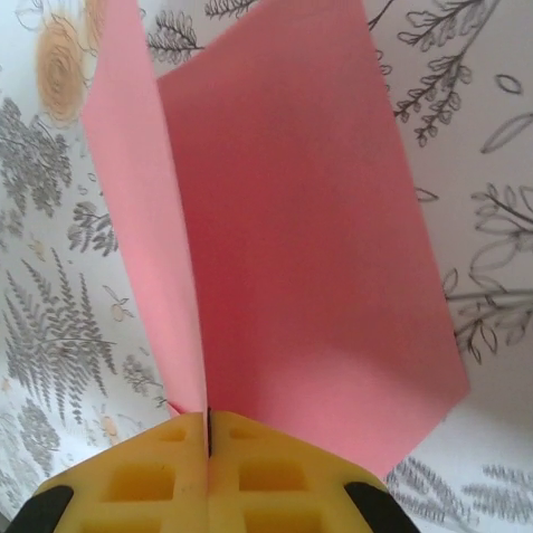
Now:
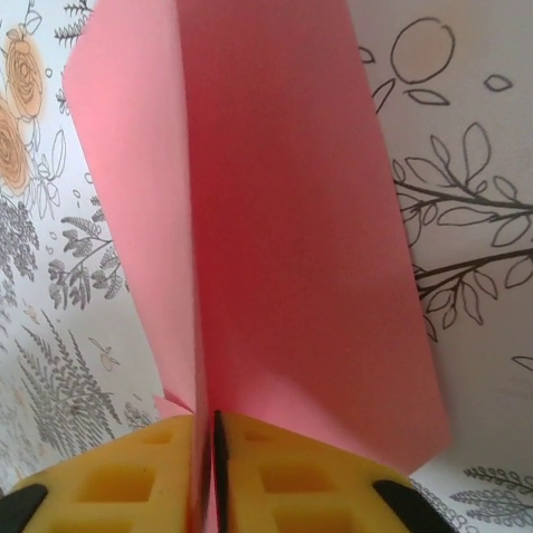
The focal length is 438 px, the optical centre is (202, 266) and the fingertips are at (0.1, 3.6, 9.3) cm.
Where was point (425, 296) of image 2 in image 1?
[496, 314]
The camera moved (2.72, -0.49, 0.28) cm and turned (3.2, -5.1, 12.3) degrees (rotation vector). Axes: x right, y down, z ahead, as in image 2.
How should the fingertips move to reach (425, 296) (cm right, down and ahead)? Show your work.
Same point in image 1: (496, 314)
Lens distortion: small
Without the rotation = (496, 314) rotated by (-3.2, 5.1, -12.3) degrees = (564, 270)
Shift in x = 564 - 425 = 139 px
Pixels from centre = 564 - 202 = 362 px
Depth = (focal length * move right - pixels from centre * move ahead) / shift = (438 * 2.72 - 362 * 0.28) / 139 = (1191.36 - 101.36) / 139 = 1090 / 139 = 7.8 cm
Right of the camera = (x - centre x) * depth / focal length = (425 - 202) * 7.8 / 438 = 4.0 cm
Down from the camera = (y - centre y) * depth / focal length = (296 - 266) * 7.8 / 438 = 0.5 cm
Offset = (right, down, depth) - fingertips = (4.0, 0.5, 7.8) - (0.1, 3.6, 9.3) = (3.9, -3.1, -1.5) cm
Between the fingers? no
